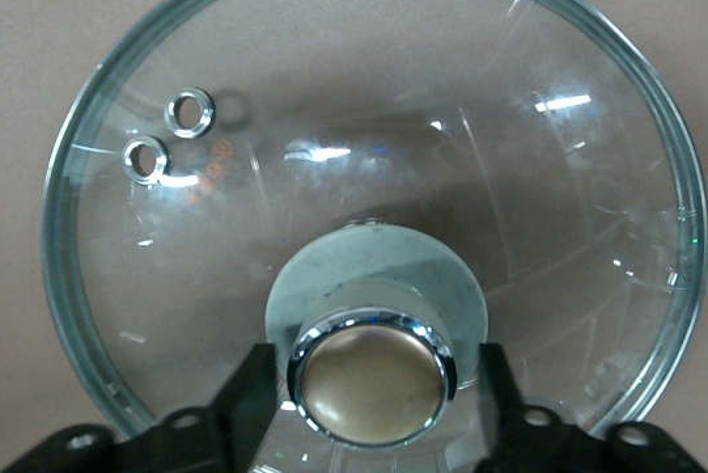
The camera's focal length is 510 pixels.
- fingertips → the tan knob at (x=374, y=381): 4 centimetres
